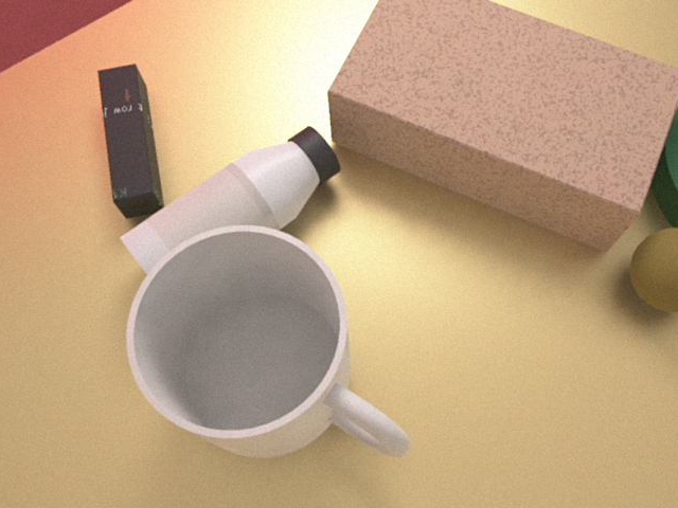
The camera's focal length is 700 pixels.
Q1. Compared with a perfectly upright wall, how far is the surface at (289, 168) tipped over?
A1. 61 deg.

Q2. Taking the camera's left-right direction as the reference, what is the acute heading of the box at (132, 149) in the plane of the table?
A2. 78 deg.

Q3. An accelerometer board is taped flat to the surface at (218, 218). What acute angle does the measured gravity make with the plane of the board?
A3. 68 deg.

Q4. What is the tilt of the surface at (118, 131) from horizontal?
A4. 0 deg.

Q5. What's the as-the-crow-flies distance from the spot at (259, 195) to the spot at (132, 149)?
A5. 8.2 cm.

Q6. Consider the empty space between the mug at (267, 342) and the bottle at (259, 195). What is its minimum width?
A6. 0.8 cm.

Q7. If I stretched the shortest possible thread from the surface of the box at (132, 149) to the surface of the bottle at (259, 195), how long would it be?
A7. 1.3 cm.

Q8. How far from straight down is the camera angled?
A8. 21 deg.

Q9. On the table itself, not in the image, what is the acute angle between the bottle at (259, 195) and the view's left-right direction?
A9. 38 deg.

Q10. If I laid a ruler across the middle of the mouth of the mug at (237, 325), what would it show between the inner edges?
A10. 8.1 cm.

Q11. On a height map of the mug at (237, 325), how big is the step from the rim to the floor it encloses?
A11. 8.4 cm.

